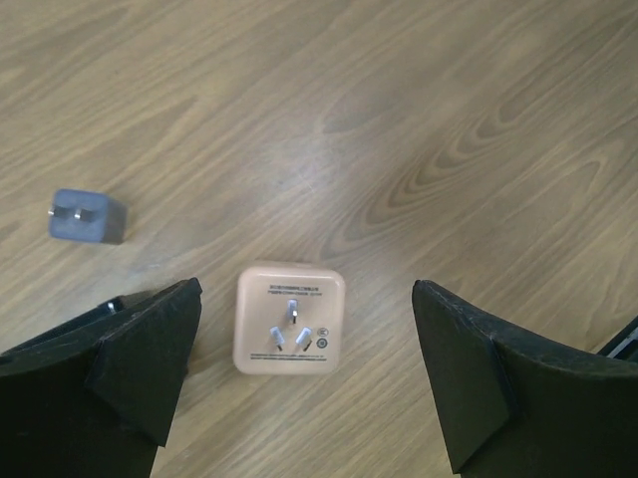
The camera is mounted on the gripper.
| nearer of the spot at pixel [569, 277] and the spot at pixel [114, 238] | The spot at pixel [114, 238] |
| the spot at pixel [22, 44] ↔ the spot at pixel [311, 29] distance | 7.2 in |
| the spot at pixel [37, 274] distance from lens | 9.3 in |
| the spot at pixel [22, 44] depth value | 9.5 in |
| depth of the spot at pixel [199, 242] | 9.9 in |
